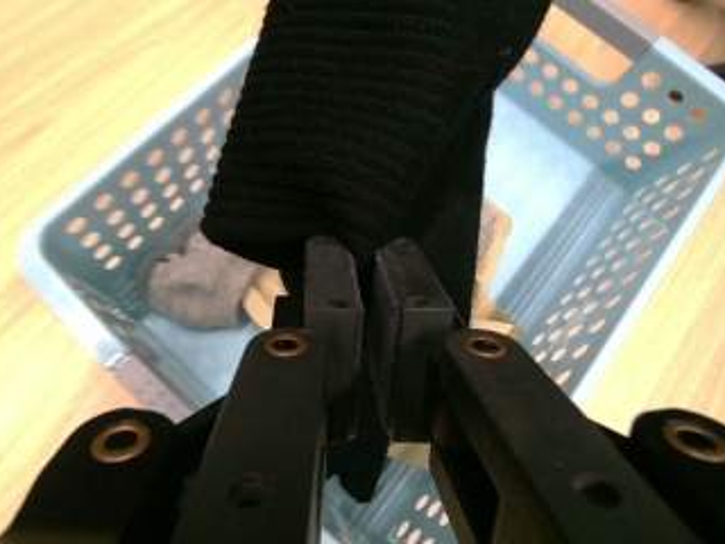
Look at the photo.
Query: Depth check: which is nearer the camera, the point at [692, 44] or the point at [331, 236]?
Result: the point at [331, 236]
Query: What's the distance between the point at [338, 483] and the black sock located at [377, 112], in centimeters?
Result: 20.4 centimetres
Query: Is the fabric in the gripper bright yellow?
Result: No, it's black.
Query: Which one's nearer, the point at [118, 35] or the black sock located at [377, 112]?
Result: the black sock located at [377, 112]
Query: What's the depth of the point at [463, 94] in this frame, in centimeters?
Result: 10.2 centimetres
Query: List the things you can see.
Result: Gripper, black ribbed fabric, blue basket, grey cloth item, pale yellow item, wood-look surface.
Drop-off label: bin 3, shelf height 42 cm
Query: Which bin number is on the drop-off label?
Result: The drop-off label says bin 3.
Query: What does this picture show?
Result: A dark gripper holds a piece of black ribbed fabric over a plastic basket with a few other items inside, on a light wood-look surface.
